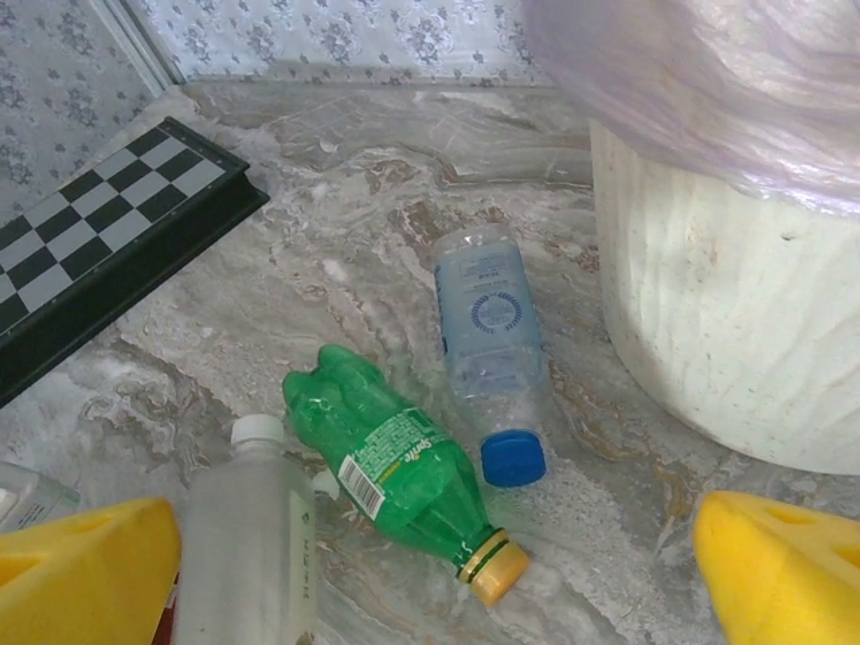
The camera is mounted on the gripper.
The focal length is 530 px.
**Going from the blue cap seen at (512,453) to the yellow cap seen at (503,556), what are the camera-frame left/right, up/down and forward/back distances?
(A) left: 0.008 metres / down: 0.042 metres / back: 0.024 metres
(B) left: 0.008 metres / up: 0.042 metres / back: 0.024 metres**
A

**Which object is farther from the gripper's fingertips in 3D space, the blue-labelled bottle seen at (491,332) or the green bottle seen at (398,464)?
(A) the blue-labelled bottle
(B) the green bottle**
A

